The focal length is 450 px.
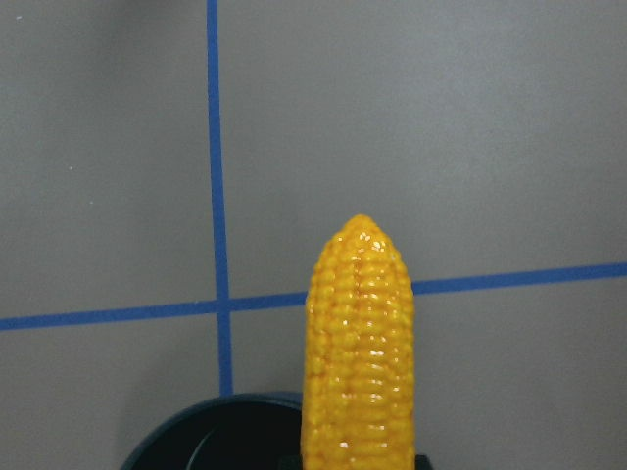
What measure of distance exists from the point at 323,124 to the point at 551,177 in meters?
0.178

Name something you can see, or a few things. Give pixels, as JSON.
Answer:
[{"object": "corn", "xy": [358, 343]}]

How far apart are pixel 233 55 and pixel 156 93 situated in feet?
0.251

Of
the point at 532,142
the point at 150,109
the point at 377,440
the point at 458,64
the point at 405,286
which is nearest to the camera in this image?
the point at 377,440

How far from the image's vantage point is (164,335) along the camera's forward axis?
1.143 feet

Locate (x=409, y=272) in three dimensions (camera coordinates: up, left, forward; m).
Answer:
(-0.029, -0.070, 0.333)

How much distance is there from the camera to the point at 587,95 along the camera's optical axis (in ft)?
1.132

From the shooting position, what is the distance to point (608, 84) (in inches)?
13.57

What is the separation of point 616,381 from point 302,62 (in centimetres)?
33.5

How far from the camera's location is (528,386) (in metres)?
0.306

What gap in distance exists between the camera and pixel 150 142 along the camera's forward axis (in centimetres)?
39.0

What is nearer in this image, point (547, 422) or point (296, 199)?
point (547, 422)

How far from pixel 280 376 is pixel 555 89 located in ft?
0.994

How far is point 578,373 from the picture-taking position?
303 mm

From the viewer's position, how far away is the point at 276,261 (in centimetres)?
34.9

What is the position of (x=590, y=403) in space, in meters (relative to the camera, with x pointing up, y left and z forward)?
(-0.113, -0.183, 0.298)

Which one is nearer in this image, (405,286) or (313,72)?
(405,286)

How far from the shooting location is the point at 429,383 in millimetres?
315
